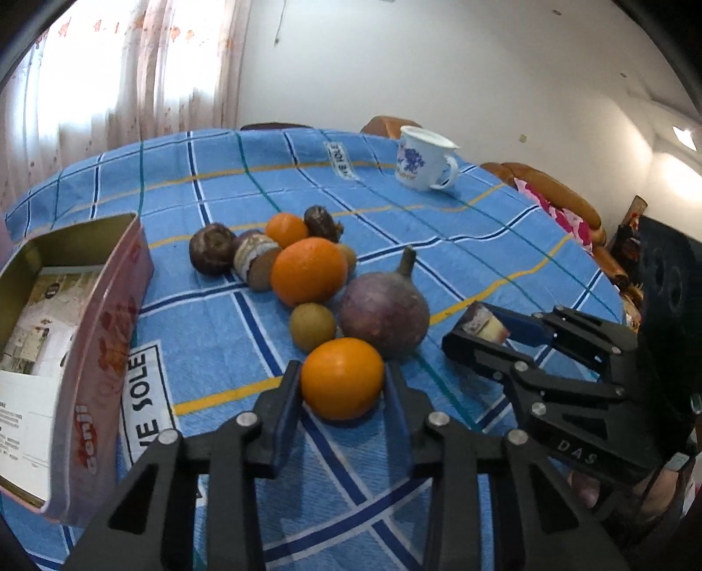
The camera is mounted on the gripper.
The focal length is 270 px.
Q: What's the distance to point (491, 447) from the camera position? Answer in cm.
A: 6 cm.
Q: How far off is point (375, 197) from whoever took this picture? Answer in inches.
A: 13 in.
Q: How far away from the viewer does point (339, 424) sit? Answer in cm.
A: 12 cm.
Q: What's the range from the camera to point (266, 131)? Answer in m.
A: 0.35 m.
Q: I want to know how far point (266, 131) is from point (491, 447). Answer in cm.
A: 45 cm.
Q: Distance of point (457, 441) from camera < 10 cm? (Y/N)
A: Y.
